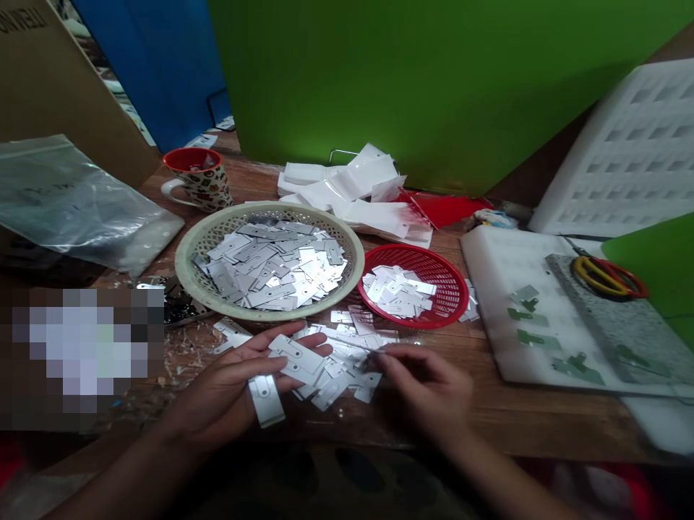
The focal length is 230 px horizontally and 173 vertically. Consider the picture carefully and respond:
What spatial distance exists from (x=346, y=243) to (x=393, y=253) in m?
0.09

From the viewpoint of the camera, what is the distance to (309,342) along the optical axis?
9.88 inches

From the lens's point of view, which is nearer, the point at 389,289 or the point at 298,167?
the point at 389,289

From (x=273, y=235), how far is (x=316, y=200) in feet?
0.48

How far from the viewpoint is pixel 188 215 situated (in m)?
0.40

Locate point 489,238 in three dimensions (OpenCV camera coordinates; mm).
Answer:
(266, -54, 447)

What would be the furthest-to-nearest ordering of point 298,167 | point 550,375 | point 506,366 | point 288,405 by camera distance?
point 298,167
point 506,366
point 550,375
point 288,405

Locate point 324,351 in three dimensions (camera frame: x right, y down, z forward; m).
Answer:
(-0.024, 0.130, 0.243)

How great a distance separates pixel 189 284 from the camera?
0.787 ft

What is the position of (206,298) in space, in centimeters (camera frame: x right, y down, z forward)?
(-15.2, 5.5, 23.7)

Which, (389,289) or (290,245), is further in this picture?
(389,289)

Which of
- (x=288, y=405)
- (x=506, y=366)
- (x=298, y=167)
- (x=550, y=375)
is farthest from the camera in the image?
(x=298, y=167)

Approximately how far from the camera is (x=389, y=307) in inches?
14.05

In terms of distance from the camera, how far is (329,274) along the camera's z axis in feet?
1.04

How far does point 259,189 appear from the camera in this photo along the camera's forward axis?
47.5cm

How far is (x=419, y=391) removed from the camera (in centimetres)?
22.2

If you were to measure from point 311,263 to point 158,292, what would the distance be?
0.20 metres

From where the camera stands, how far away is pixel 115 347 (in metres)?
0.27

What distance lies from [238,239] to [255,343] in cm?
19.1

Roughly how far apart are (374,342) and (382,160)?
0.46 metres

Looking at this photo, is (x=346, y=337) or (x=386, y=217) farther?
(x=386, y=217)

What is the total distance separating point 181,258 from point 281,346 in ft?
0.58

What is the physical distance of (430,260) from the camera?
1.268 feet
